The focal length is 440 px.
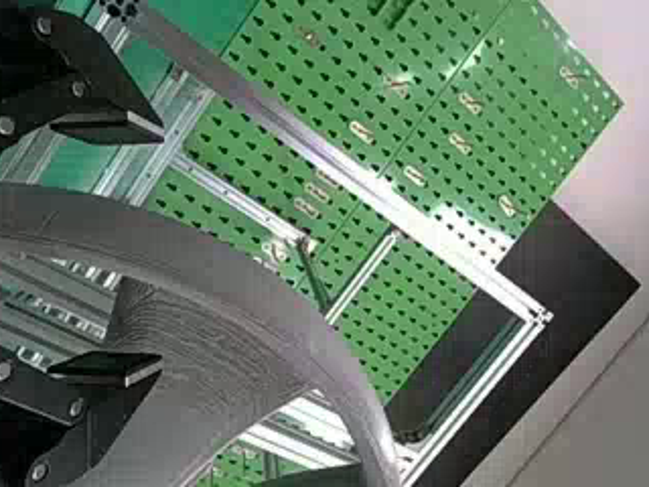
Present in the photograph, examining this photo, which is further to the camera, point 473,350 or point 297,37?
point 473,350

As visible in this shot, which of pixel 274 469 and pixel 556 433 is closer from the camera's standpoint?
pixel 274 469

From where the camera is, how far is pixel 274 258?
1224 millimetres

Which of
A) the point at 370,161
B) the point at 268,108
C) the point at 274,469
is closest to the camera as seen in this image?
the point at 268,108

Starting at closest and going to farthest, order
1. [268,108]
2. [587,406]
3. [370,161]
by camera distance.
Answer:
[268,108], [370,161], [587,406]

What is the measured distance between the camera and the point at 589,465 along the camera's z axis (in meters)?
1.630

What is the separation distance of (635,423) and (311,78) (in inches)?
67.11

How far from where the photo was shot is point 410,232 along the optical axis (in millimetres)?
362

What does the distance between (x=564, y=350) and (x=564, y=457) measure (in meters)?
0.472

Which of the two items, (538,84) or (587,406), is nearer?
(538,84)

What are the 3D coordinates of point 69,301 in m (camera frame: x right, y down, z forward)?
(-0.191, 0.044, 0.339)

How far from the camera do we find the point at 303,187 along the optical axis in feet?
3.878

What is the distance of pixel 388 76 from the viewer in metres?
1.139

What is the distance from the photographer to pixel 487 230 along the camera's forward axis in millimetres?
1326

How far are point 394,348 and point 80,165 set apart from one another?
106.9 cm

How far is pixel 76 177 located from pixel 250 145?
579 millimetres

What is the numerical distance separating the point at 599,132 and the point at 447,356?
2.840 feet

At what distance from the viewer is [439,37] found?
3.718 feet

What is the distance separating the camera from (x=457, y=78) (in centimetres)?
117.1

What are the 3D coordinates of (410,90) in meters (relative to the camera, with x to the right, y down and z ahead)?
(0.232, -0.409, 1.159)

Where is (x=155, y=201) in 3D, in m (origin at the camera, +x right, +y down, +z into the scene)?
(-0.423, -0.104, 1.122)

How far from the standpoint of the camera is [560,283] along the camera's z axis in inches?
59.75

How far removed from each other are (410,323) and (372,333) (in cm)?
12.8
